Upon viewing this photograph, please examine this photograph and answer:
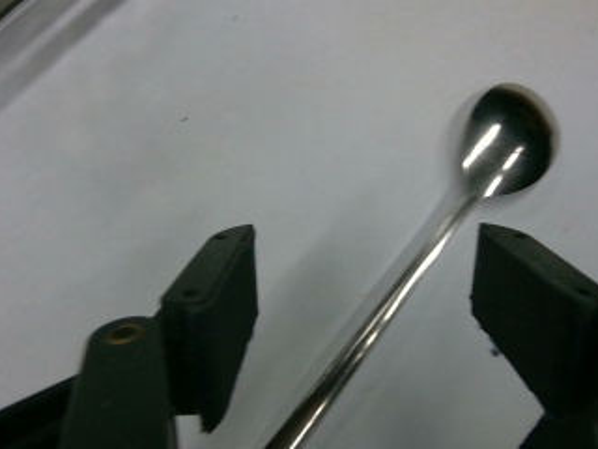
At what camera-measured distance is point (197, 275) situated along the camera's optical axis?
0.076 meters

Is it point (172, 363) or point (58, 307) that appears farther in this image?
point (58, 307)

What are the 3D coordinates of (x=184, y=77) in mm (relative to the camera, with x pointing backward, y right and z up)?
(-154, -42, 54)

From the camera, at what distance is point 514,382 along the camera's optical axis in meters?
0.139

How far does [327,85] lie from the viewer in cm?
15.4

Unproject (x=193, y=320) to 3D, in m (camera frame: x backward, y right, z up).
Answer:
(-0.065, -0.016, -0.015)

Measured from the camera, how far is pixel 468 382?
139mm

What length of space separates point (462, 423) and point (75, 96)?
18.0 centimetres

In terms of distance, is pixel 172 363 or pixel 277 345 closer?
pixel 172 363

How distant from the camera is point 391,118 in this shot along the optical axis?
0.152 metres

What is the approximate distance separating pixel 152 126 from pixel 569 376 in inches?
5.70

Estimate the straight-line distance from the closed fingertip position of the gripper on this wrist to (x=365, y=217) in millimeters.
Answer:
36

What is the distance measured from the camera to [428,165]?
0.149 metres

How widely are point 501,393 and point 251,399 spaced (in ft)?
0.289

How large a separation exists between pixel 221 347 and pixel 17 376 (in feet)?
0.352

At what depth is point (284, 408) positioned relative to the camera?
0.138 metres

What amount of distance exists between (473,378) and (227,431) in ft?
0.285

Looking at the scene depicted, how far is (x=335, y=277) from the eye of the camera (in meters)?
0.144

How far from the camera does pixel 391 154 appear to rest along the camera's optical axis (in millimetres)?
150

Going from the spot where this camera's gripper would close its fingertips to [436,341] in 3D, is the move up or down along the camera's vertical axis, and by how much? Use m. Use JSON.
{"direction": "down", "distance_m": 0.034}

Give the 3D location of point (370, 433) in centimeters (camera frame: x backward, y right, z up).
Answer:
(-13.7, 2.5, -7.1)

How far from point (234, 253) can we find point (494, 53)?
0.137 meters

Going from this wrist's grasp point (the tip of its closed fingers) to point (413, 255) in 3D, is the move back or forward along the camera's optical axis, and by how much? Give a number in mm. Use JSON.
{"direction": "forward", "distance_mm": 32}

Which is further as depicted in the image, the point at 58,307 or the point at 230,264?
the point at 58,307

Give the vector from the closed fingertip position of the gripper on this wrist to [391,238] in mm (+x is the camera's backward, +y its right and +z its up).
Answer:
(-33, 15, 3)
